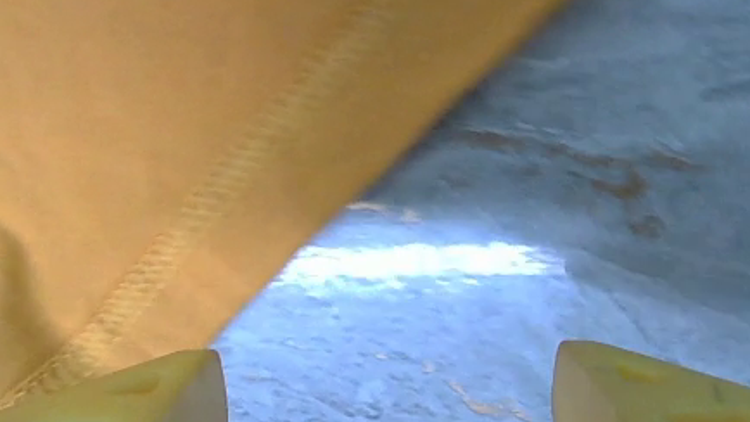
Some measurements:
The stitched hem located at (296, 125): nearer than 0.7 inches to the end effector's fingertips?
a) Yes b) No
b

